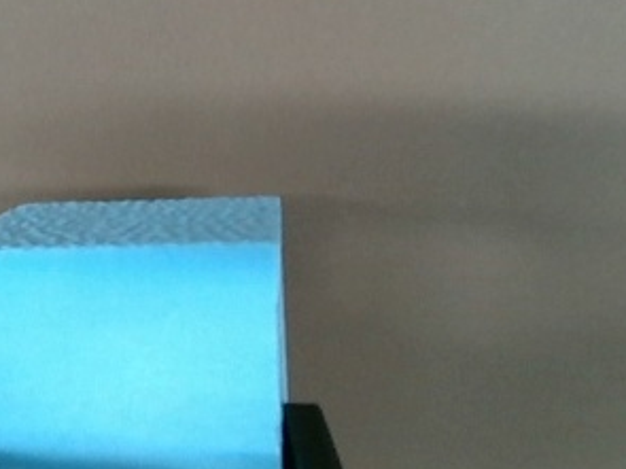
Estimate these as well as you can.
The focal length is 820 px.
* **pixel column 71, row 202 distance from viewpoint:** 0.202 metres
* **blue block in view:** yes
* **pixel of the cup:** not visible
* **pixel column 342, row 455 depth from viewpoint:** 0.234 metres
